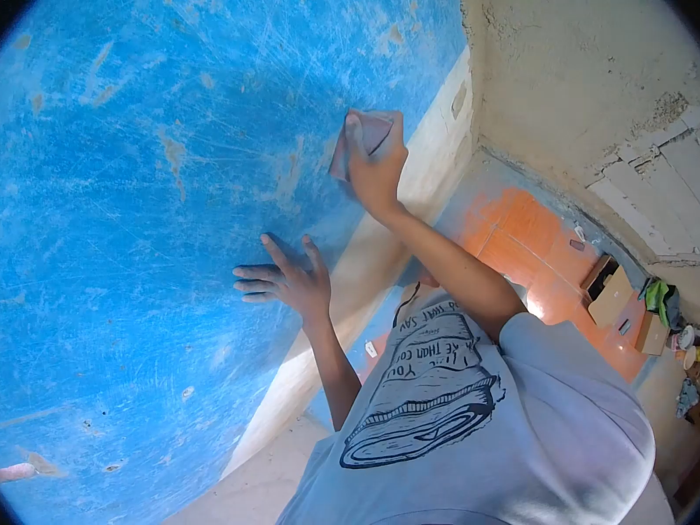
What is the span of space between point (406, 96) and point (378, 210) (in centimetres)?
24.2

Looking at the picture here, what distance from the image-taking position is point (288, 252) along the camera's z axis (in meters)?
0.41

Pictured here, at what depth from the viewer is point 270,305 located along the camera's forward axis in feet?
1.50

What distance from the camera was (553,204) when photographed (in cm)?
115.2

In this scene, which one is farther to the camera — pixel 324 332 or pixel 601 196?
pixel 601 196

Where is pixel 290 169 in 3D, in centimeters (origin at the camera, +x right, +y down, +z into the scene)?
(-7.1, -11.1, 30.5)

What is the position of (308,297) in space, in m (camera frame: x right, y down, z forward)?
(-0.065, 0.055, 0.416)

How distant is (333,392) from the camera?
1.392 ft

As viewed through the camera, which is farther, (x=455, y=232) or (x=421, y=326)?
(x=455, y=232)

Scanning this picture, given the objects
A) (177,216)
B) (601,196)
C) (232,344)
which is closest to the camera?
(177,216)

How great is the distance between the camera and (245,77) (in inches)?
6.89

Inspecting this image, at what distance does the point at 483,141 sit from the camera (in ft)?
3.95

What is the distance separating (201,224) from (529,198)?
1.57 m

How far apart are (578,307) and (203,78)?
175.0cm

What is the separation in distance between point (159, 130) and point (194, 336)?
27.4 cm

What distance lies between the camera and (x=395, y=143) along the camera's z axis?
1.026 feet

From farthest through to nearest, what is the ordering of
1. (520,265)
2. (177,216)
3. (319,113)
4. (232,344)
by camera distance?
1. (520,265)
2. (232,344)
3. (319,113)
4. (177,216)

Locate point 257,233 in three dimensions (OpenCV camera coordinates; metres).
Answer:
(-0.116, -0.037, 0.325)

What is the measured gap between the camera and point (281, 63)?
0.19 m

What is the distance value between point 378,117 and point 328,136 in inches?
2.72

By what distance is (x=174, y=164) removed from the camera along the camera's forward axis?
6.82 inches

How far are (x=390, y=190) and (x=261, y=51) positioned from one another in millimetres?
233
